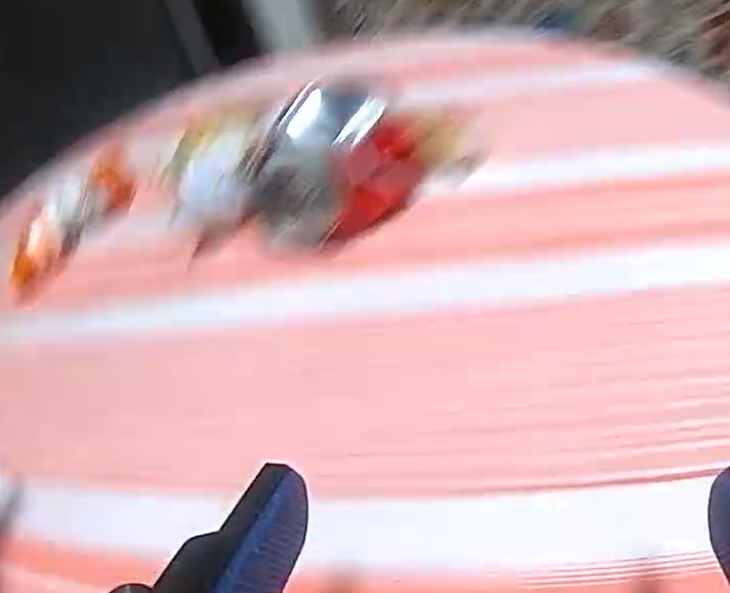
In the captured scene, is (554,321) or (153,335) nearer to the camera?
(554,321)

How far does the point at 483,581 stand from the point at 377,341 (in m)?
0.110

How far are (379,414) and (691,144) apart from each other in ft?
0.699

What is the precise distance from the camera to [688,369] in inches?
7.86

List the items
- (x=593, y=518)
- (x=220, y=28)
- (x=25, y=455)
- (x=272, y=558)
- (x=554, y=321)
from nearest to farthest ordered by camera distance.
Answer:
(x=272, y=558)
(x=593, y=518)
(x=554, y=321)
(x=25, y=455)
(x=220, y=28)

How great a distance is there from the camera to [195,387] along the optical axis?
0.269 m

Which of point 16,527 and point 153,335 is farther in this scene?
point 153,335

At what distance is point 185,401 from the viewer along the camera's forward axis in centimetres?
26.5

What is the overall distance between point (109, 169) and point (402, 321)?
0.847 feet

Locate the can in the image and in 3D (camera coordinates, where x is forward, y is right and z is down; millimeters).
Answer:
(337, 169), at (278, -13, -56)

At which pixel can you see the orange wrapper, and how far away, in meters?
(70,220), 0.375 meters

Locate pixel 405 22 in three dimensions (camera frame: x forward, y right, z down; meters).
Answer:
(0.739, 0.039, -0.342)

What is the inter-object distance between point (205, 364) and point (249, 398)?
35 mm

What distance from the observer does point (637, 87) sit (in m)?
0.344

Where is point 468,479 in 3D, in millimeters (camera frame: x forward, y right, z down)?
(199, 32, 60)

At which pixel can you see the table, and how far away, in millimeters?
(466, 369), 232 millimeters

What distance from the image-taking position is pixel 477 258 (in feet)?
0.897

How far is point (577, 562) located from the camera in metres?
0.167

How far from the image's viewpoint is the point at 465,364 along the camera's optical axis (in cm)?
23.4

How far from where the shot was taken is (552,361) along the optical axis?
222 millimetres
